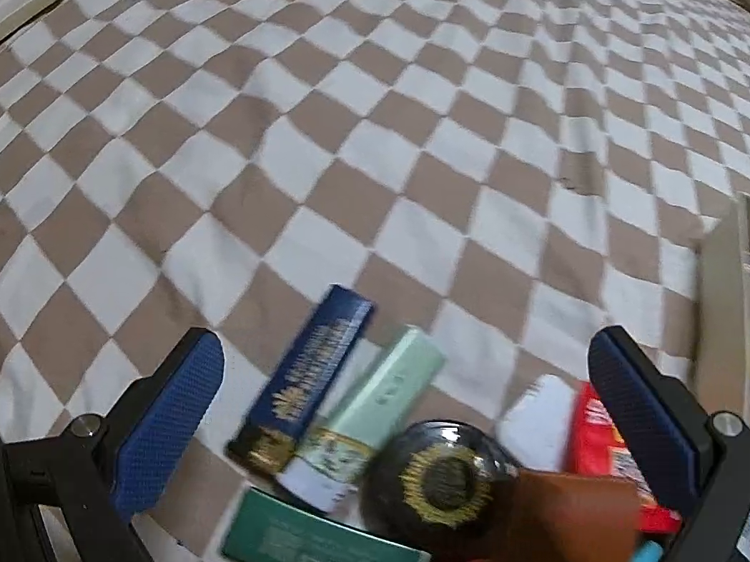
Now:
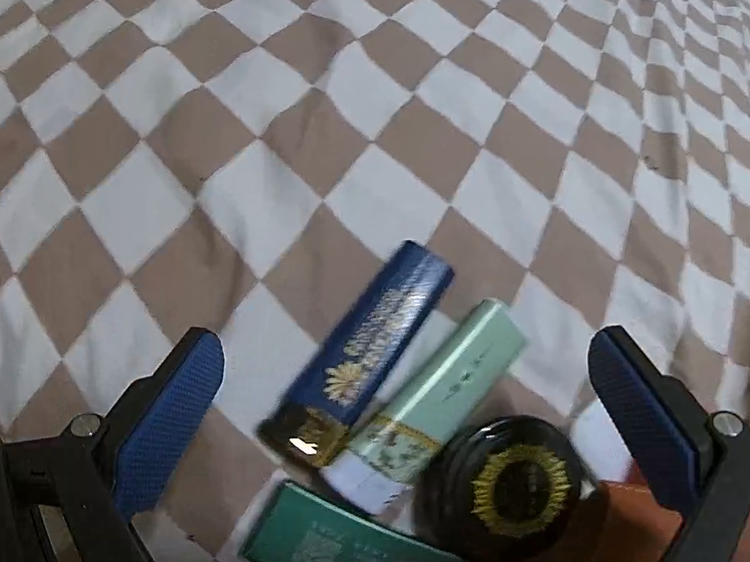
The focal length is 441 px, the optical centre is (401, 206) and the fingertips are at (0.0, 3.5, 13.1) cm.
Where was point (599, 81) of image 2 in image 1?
[514, 114]
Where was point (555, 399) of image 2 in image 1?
[480, 405]
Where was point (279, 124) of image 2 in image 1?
[223, 198]
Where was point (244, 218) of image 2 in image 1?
[200, 279]
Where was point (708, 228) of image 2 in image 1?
[631, 234]
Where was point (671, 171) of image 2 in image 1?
[588, 187]
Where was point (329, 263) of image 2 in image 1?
[271, 309]
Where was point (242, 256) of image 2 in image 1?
[201, 311]
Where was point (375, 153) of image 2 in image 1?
[304, 213]
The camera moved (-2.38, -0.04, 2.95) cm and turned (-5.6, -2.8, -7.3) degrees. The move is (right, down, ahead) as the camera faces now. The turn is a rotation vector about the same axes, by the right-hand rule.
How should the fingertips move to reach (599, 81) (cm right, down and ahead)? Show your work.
In image 1: (514, 114)
Lens distortion: too large to triangulate
Depth by eye ≈ 24.8 cm
Right of the camera ≈ 12.4 cm
Down from the camera ≈ -7.9 cm
From the fingertips = (right, down, depth) - fingertips = (12.4, -7.9, 24.8) - (0.0, 3.5, 13.1) = (12.4, -11.4, 11.7) cm
Would the fingertips close on that exact spot? no
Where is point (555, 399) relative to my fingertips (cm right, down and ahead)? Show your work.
In image 1: (480, 405)
Lens distortion: too large to triangulate
Depth by eye ≈ 13.8 cm
Right of the camera ≈ 5.4 cm
Down from the camera ≈ 6.8 cm
From the fingertips = (right, down, depth) - fingertips = (5.4, 6.8, 13.8) - (0.0, 3.5, 13.1) = (5.4, 3.3, 0.7) cm
Would the fingertips close on that exact spot? no
